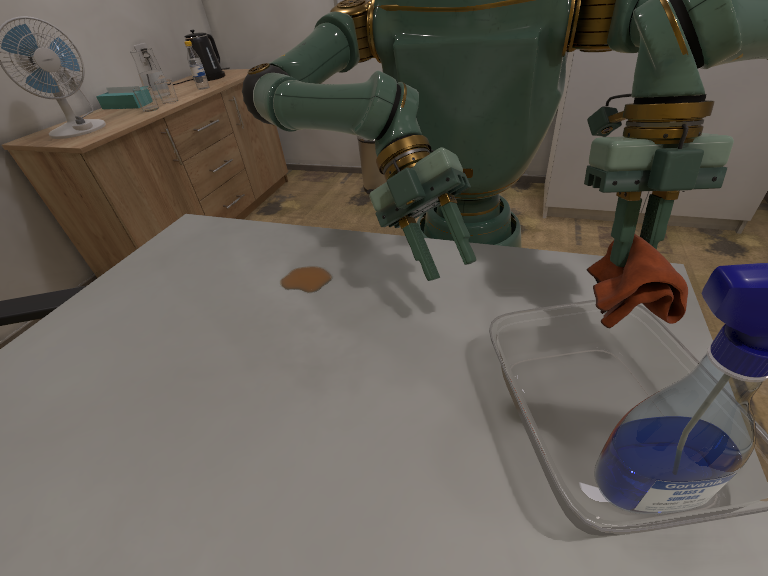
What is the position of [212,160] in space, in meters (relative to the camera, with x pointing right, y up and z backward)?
(-0.921, 0.685, -2.123)

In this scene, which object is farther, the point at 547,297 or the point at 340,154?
the point at 340,154

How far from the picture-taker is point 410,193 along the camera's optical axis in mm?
445

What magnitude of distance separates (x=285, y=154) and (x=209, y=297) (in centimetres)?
256.3

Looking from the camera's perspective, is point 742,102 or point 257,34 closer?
point 742,102

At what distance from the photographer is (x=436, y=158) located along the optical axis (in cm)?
44.7

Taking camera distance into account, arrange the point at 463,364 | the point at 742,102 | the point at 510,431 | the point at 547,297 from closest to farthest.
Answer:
1. the point at 510,431
2. the point at 463,364
3. the point at 547,297
4. the point at 742,102

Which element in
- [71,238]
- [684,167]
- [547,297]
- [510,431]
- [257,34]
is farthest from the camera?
[257,34]

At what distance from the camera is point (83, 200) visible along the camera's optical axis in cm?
168.5

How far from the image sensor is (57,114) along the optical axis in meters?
1.798

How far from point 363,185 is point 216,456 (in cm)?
237.3

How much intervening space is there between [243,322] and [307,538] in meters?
0.331

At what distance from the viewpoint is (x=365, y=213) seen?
94.40 inches

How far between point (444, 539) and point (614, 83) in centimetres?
194.9

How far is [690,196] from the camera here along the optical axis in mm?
1858

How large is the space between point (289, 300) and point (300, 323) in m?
0.061

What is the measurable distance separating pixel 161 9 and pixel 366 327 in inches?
102.46

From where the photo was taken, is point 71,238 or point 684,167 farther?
point 71,238

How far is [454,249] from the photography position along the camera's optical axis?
70.3 centimetres

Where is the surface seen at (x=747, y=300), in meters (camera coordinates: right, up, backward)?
(0.200, -0.007, -0.218)

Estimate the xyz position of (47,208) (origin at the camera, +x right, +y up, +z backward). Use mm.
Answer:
(-1542, 364, -1812)

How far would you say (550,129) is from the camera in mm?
2289

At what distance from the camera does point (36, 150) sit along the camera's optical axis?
156.3 centimetres
